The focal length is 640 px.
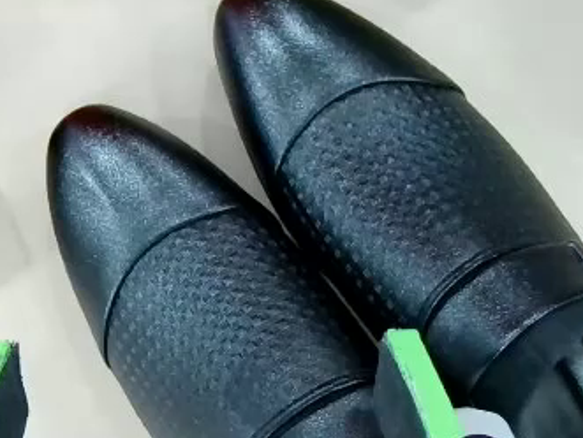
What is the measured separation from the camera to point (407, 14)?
0.856 ft

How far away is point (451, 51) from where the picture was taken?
261 millimetres

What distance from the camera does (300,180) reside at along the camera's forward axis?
8.31 inches

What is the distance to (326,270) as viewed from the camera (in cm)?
20.9

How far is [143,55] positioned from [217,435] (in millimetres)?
157

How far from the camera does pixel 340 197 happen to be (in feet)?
0.663

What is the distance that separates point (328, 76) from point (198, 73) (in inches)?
2.66

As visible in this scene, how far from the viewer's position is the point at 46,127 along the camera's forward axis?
25.1 centimetres

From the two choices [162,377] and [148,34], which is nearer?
[162,377]

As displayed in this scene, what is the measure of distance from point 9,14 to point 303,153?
152 millimetres

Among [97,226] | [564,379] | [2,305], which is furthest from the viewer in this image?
[2,305]

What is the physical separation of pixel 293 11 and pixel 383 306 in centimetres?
10.8

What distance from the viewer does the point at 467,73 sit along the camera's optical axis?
10.26 inches

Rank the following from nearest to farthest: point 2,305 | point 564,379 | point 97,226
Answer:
point 564,379 → point 97,226 → point 2,305

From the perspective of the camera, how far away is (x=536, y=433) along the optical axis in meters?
0.153

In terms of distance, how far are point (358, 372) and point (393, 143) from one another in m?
0.072

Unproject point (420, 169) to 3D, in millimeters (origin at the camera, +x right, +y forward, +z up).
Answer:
(40, 197, 15)

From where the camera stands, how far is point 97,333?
0.220 m

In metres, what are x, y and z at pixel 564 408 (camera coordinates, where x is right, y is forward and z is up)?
(0.071, 0.151, -0.049)

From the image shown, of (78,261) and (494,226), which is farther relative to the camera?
(78,261)

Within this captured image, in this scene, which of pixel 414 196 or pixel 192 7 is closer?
pixel 414 196

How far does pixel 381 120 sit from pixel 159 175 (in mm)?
76

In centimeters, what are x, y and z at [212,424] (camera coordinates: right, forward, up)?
(-2.3, 18.5, -6.2)
